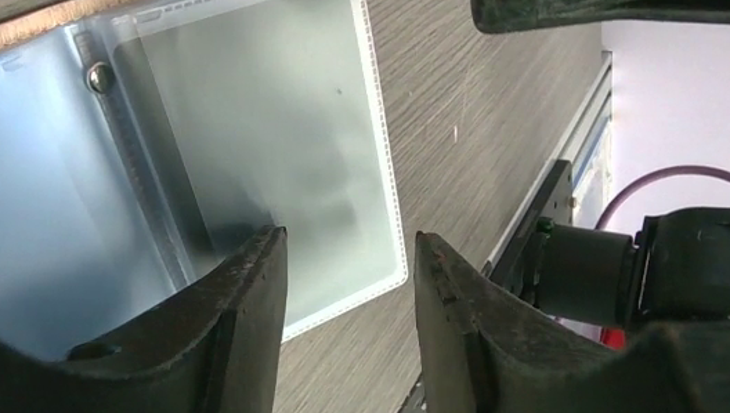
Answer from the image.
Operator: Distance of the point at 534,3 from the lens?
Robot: 10.6 cm.
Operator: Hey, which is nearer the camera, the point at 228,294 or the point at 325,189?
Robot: The point at 228,294.
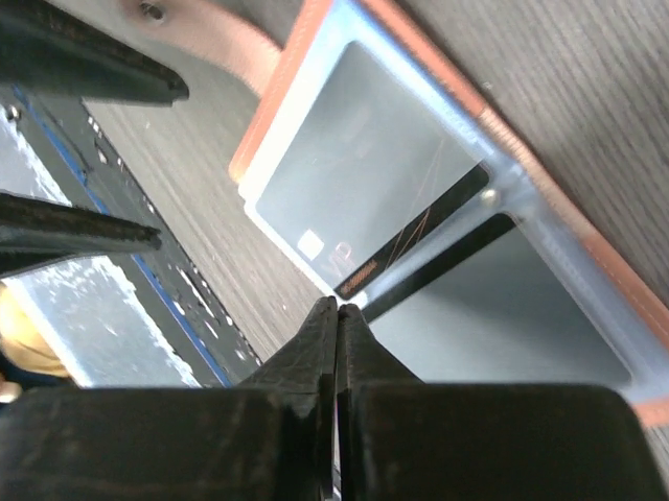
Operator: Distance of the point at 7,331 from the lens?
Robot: 79.5 cm.
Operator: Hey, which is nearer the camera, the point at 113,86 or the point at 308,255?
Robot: The point at 113,86.
